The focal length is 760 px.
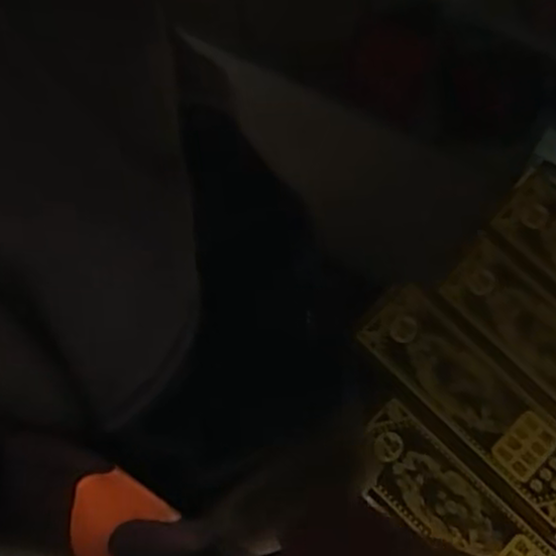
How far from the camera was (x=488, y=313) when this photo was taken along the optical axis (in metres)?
0.530

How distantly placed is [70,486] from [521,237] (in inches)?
14.84

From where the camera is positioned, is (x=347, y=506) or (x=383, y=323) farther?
(x=383, y=323)

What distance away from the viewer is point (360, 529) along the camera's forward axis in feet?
1.090

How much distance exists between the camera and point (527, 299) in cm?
53.0

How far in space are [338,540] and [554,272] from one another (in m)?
0.292

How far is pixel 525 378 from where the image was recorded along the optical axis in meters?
0.515

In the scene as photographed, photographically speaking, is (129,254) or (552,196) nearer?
(129,254)

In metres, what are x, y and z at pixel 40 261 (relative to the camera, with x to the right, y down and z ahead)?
(-0.085, -0.006, 0.279)

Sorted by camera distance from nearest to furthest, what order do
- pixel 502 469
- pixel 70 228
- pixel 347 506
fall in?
pixel 70 228, pixel 347 506, pixel 502 469

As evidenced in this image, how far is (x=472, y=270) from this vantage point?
545 millimetres

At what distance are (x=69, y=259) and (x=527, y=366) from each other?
0.348 m

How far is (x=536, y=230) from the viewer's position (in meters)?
0.546

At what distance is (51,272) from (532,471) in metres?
0.356

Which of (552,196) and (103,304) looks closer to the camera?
(103,304)

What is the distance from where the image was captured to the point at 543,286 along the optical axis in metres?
0.533

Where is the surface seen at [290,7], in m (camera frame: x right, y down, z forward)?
(0.012, -0.251, 0.709)

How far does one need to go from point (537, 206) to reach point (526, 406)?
146mm

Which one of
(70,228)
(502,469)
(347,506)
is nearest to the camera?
(70,228)

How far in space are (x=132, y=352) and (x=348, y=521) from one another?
123 mm

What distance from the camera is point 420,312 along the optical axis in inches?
20.76

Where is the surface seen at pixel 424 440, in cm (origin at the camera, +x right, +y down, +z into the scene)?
(9.9, 11.1, 50.7)

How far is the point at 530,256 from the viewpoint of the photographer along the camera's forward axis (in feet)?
1.767
